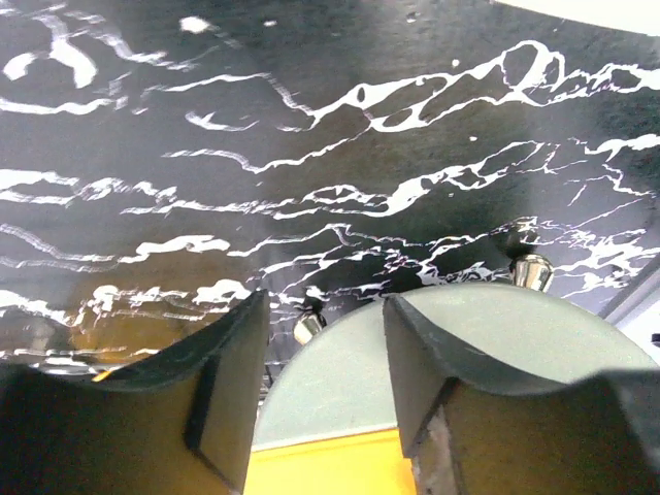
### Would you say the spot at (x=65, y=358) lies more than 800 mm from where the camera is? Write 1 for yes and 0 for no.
0

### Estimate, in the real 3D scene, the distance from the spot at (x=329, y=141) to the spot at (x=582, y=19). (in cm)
about 10.4 cm

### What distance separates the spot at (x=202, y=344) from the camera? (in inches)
about 3.7 in

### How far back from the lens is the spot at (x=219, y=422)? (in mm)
about 85 mm

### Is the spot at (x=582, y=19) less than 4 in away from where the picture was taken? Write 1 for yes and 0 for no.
0

